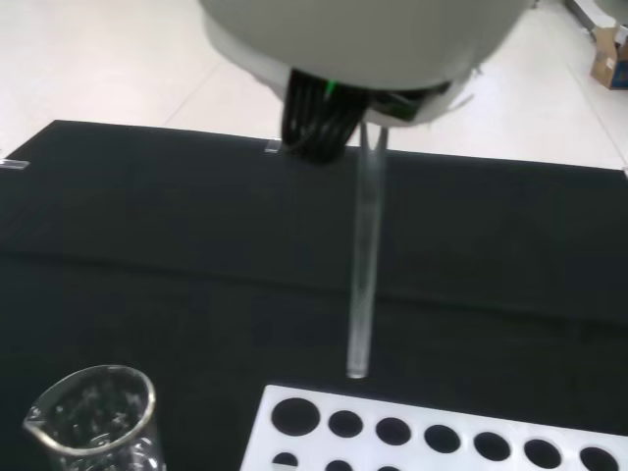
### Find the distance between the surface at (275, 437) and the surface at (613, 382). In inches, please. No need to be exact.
Best guess: 12 inches.

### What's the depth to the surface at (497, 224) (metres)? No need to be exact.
Its depth is about 0.71 metres.

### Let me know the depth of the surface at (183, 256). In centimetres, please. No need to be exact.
It's about 64 centimetres away.

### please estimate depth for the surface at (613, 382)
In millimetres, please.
508 millimetres or so.

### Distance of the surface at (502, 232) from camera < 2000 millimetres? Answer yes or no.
Yes

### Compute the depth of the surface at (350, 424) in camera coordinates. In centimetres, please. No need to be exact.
The surface at (350, 424) sits about 36 centimetres away.

